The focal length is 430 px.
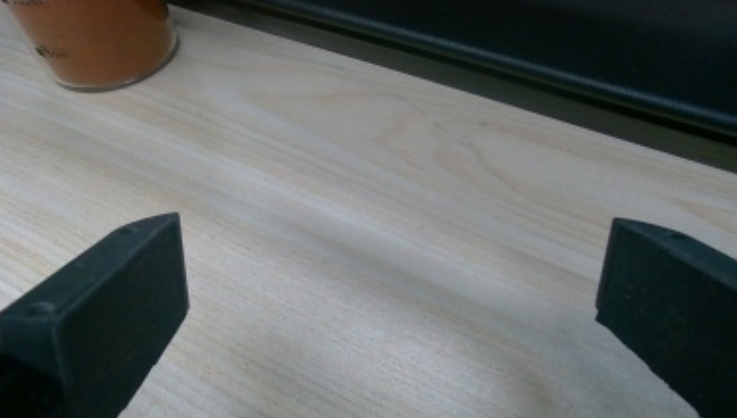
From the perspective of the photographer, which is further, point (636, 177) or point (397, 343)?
point (636, 177)

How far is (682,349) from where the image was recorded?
0.079m

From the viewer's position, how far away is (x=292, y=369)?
5.52 inches

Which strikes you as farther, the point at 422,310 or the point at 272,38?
the point at 272,38

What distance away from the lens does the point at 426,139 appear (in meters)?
0.205

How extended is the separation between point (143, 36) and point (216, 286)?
0.491 feet

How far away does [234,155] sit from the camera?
19.8cm

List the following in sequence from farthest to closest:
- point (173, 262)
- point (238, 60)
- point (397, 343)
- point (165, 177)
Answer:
point (238, 60) → point (165, 177) → point (397, 343) → point (173, 262)

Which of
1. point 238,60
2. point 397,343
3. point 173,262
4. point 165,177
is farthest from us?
point 238,60

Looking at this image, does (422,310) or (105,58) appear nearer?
(422,310)

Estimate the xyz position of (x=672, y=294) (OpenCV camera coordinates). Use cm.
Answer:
(5.5, 1.5, 7.9)

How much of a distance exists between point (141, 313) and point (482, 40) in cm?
20.6

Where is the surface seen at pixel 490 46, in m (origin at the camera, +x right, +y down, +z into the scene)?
(0.061, -0.082, 0.217)

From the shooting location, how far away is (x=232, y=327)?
14.8cm

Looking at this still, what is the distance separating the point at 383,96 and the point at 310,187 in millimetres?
71

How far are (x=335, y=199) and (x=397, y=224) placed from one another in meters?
0.029

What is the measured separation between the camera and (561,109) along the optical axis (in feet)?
0.717

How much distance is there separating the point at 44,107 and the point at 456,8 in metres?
0.230

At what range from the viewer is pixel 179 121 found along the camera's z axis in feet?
0.695

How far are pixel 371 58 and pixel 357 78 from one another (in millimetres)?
20

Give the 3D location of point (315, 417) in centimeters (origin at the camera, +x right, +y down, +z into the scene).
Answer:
(-1.6, 6.3, 13.2)

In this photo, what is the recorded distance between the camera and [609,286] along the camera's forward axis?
9.5cm

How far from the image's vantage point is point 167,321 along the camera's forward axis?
7.9 cm
